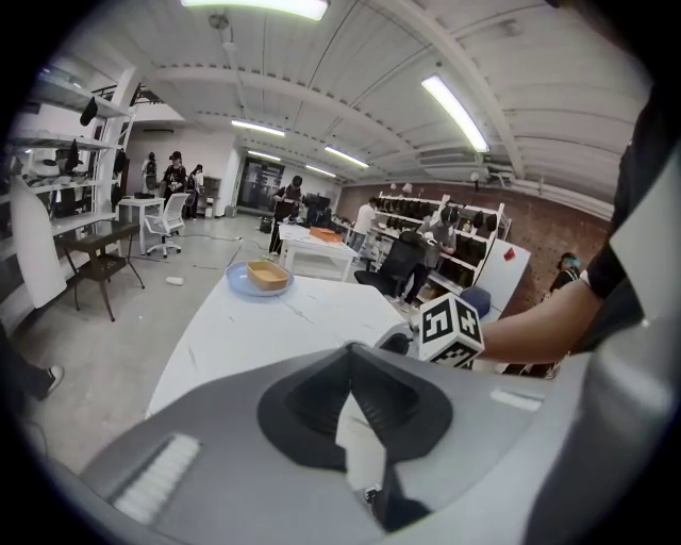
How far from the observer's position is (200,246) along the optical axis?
2.228 metres

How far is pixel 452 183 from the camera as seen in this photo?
2.802 m

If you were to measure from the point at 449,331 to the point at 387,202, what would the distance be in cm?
408.4

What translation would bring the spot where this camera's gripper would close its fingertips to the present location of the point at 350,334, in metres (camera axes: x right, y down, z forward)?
(0.016, 0.140, 0.350)

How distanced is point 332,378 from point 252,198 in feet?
21.006

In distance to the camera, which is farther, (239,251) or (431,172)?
(431,172)

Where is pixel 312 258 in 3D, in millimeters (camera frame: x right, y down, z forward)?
(-302, -120, 1586)

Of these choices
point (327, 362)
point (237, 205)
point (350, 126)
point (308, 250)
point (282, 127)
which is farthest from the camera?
point (237, 205)

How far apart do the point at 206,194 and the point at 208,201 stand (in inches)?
12.44

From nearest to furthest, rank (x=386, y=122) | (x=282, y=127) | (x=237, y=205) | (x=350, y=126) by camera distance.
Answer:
(x=386, y=122) < (x=350, y=126) < (x=282, y=127) < (x=237, y=205)

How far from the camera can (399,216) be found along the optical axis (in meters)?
3.305

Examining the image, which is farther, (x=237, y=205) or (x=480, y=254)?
(x=237, y=205)

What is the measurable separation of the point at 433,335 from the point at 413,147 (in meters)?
3.802

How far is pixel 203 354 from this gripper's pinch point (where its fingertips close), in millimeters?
330

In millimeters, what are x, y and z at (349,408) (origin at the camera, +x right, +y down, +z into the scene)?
(13, 261, 249)

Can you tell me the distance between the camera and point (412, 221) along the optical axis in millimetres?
3052

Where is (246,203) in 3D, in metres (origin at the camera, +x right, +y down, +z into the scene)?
(-3.419, -2.362, 4.988)

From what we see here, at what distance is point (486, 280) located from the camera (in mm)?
1748

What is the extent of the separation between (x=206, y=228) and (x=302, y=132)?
3.365 metres

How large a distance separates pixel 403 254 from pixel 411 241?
20.3 cm

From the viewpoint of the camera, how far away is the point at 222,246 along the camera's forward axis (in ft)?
8.299

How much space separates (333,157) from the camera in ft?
14.667

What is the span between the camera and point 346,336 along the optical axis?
0.444m

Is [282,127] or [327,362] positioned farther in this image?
[282,127]

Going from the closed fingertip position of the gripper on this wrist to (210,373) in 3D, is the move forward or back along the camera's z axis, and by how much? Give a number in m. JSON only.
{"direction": "forward", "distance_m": 0.103}

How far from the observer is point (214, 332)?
0.295m

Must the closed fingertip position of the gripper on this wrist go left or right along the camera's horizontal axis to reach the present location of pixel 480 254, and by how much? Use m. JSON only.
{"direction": "right", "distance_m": 1.880}
